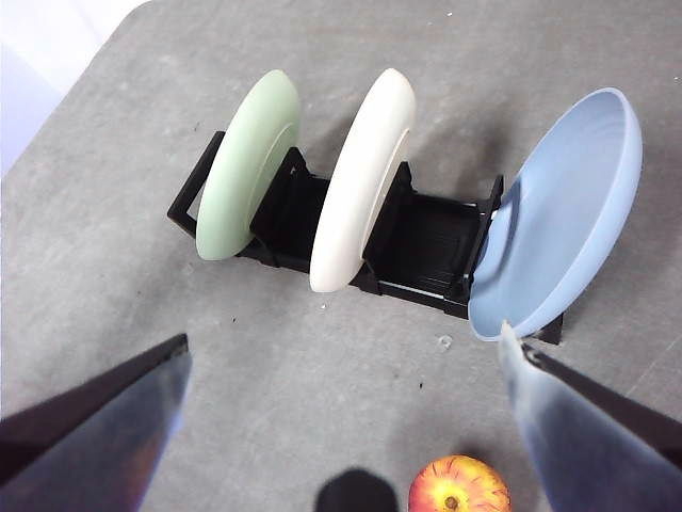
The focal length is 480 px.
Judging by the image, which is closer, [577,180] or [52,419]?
[52,419]

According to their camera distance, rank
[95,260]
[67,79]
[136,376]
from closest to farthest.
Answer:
[136,376]
[95,260]
[67,79]

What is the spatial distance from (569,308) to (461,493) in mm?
185

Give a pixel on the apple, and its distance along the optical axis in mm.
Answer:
[457, 484], 326 mm

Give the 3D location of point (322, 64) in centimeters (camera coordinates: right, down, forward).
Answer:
(-3.8, -26.3, 66.7)

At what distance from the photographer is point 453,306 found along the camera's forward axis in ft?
1.42

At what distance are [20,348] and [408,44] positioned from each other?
24.64 inches

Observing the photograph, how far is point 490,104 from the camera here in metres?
0.54

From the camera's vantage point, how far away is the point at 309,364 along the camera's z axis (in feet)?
1.53

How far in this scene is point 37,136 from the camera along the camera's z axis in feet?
2.67

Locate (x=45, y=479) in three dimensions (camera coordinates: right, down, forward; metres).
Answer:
(-0.048, 0.035, 0.075)

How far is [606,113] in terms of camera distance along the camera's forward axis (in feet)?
1.03

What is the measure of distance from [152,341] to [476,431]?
0.36 meters

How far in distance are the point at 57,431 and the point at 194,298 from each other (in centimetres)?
48.9

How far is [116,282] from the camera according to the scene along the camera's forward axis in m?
0.60

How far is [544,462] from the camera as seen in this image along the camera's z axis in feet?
0.36

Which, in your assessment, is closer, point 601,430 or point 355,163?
point 601,430

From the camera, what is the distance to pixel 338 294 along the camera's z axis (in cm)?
49.3
